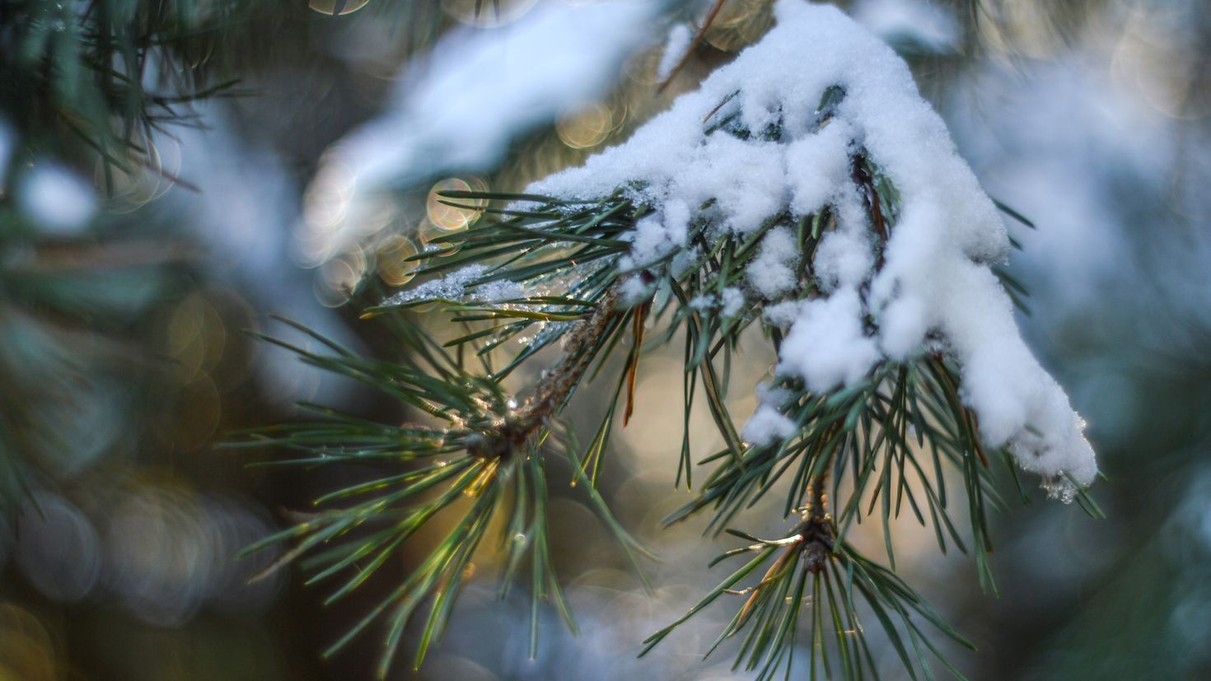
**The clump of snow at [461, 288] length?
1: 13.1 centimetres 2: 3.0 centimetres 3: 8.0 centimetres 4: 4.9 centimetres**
2

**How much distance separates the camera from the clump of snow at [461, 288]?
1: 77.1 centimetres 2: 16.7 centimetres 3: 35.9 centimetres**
2

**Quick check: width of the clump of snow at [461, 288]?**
0.7 centimetres

